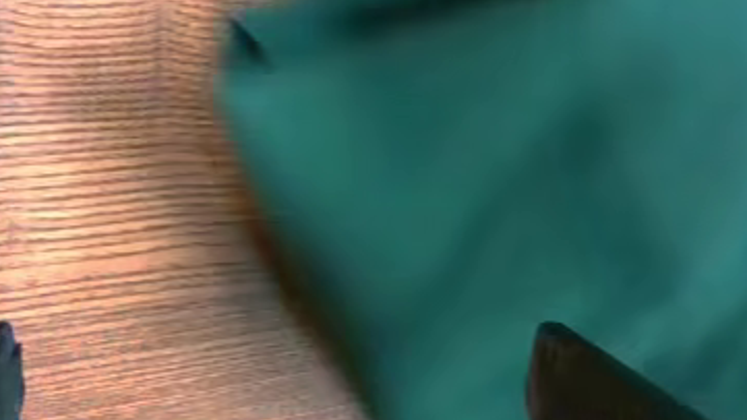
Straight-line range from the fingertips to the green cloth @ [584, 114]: 15 cm.
